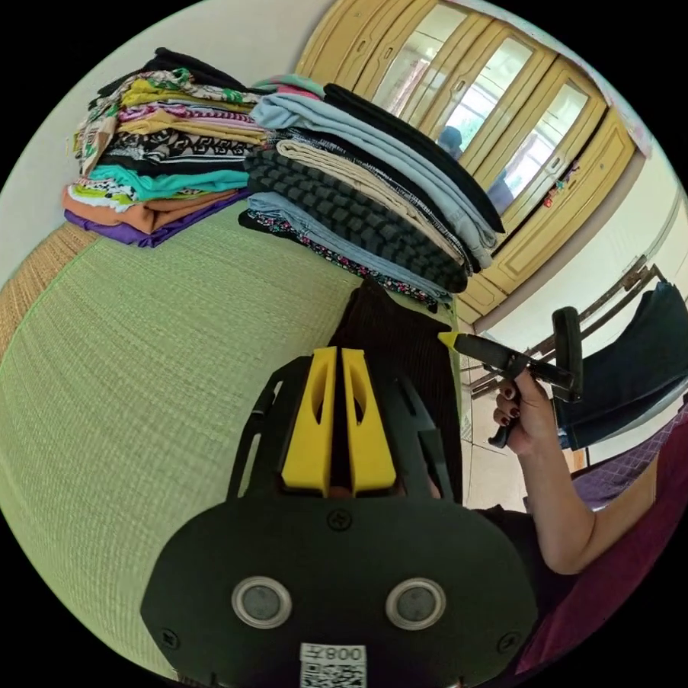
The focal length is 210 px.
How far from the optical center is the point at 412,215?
33.9 cm

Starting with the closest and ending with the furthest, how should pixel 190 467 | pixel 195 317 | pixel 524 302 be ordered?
pixel 190 467, pixel 195 317, pixel 524 302

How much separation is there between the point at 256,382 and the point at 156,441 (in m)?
0.147

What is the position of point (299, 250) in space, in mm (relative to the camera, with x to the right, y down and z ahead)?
(-96, -203, 435)

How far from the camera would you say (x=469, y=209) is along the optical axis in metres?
0.314

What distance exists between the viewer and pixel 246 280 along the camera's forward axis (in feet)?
1.121

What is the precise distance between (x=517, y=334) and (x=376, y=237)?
2.140 metres

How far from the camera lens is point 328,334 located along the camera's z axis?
0.343m

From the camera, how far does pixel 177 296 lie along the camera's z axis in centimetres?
27.4

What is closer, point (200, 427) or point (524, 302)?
point (200, 427)

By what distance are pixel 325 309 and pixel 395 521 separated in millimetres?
347

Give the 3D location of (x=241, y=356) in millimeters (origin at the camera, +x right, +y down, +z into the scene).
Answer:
(-138, 16, 268)

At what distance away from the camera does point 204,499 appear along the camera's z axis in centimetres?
16.1

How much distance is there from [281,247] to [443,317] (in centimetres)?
39.7

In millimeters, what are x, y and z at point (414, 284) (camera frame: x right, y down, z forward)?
(145, -124, 424)

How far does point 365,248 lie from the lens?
15.25 inches

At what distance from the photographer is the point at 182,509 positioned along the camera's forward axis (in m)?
0.143

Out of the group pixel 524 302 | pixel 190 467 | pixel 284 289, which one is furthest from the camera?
pixel 524 302

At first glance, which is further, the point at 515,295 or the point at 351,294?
the point at 515,295

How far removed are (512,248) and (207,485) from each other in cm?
190.5

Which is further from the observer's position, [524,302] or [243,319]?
[524,302]

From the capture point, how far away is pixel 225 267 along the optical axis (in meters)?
0.340

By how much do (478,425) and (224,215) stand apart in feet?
5.680
